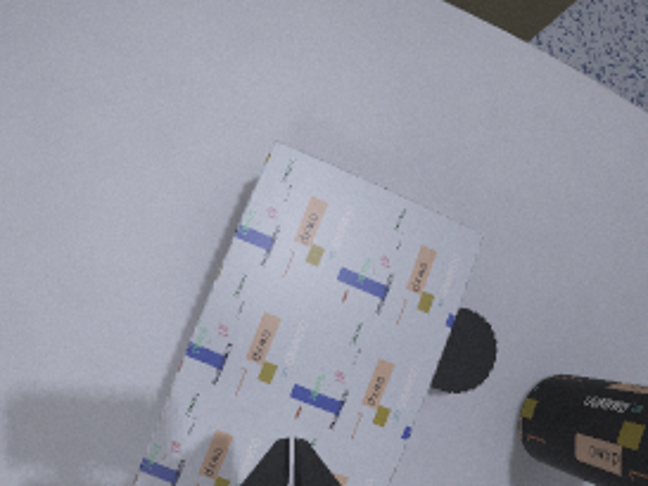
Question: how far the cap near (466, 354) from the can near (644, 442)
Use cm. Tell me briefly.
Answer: Roughly 10.3 centimetres.

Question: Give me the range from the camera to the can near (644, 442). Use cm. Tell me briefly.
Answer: 20.8 centimetres or so.

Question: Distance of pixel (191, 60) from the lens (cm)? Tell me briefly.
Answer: Estimated at 30.3 centimetres.

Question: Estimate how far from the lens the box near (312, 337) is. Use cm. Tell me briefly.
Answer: Roughly 23.4 centimetres from the viewpoint.

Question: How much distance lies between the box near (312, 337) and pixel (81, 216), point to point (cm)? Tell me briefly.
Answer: Close to 13.7 centimetres.

